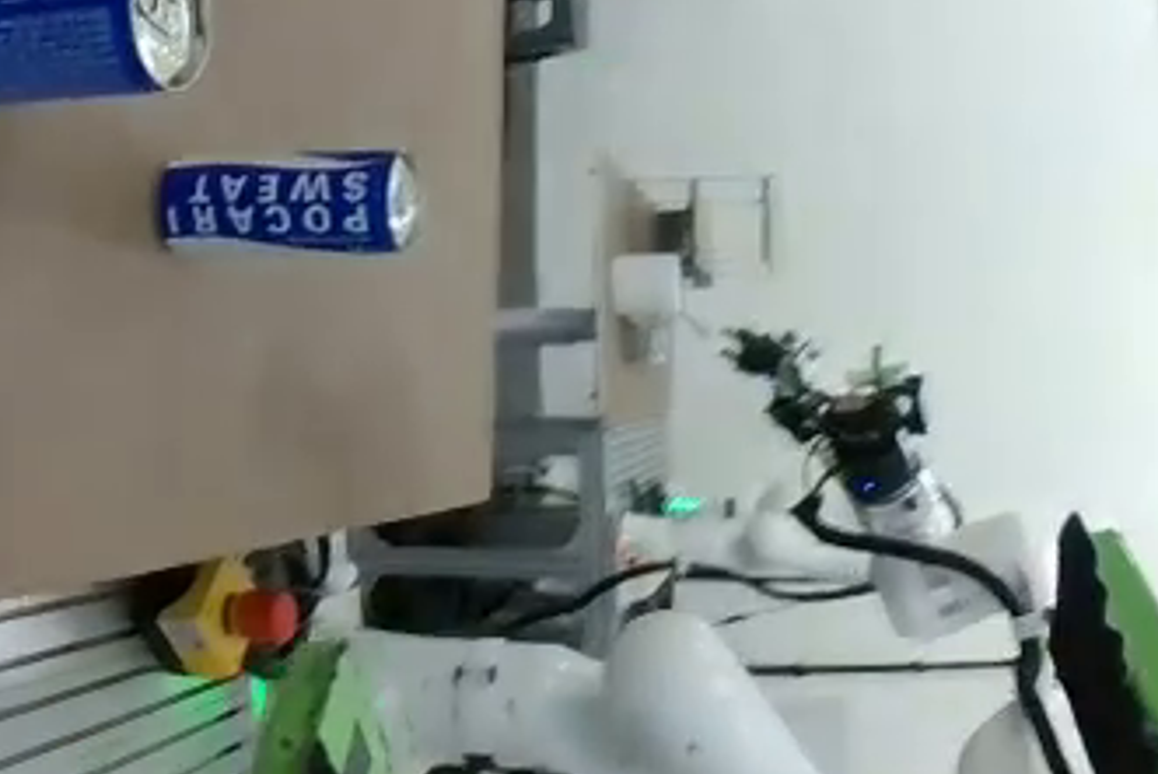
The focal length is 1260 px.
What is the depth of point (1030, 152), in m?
4.723
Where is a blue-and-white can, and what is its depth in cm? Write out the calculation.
Pixel: (323, 201)
Edge pixels: (288, 159), (288, 246)
Span in the image = 246 − 159 = 87 px
Real span ≈ 4.4 cm
Distance from the camera = focal length × real span ÷ span in the image = 1260 × 4.4 ÷ 87 = 63.7 cm
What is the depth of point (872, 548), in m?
1.191
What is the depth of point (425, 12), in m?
1.051
